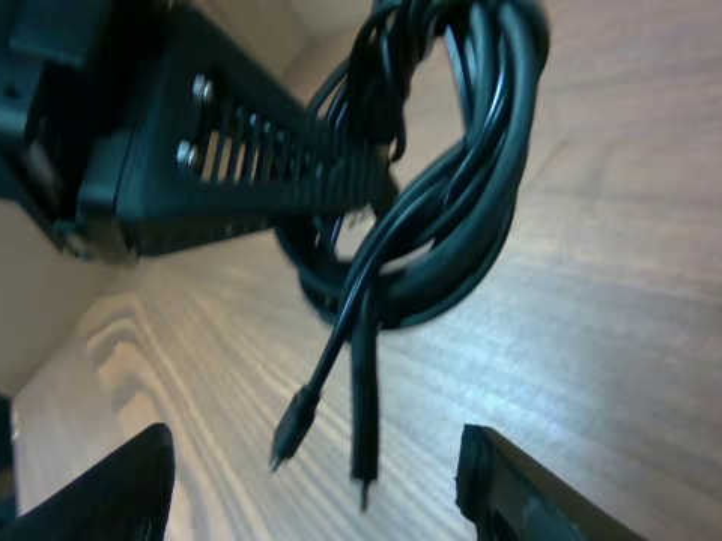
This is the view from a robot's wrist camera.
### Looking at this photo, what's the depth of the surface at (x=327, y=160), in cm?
About 15.4 cm

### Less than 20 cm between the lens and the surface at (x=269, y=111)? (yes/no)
Yes

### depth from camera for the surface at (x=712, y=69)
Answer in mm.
About 298 mm

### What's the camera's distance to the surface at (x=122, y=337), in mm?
About 584 mm

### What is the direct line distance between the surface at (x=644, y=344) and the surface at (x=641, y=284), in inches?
About 1.3 in

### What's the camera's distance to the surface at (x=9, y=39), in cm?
About 9.2 cm

